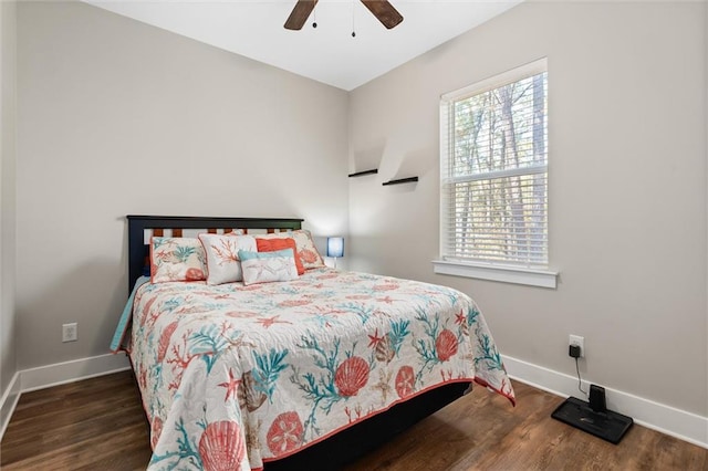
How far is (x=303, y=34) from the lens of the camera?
2.87 metres

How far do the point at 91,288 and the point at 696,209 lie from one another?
3770mm

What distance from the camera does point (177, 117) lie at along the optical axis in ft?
9.37

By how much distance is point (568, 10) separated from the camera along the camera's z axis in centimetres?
220

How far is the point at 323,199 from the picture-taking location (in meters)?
3.82

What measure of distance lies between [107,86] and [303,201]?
6.12 feet

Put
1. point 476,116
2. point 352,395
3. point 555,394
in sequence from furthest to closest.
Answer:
point 476,116
point 555,394
point 352,395

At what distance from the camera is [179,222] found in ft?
9.27

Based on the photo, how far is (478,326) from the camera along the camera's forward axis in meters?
1.96

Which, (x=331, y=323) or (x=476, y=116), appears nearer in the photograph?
(x=331, y=323)

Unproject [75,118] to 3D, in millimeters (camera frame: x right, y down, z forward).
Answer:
(-1980, -831, 2443)

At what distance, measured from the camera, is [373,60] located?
10.8 ft

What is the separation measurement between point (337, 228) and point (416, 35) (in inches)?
80.4

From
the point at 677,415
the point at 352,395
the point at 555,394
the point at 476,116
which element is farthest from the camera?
the point at 476,116

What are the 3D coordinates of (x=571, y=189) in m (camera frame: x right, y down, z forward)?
(1.40, -0.30, 2.21)

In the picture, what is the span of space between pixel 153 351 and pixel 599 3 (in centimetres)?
308

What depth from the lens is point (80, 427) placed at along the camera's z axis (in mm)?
1865

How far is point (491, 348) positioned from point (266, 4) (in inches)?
109

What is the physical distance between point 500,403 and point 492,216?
132 cm

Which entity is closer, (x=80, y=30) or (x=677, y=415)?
(x=677, y=415)

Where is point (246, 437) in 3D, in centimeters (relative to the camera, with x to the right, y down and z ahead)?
(-36, 68, 115)

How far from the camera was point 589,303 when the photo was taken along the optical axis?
2.14 metres
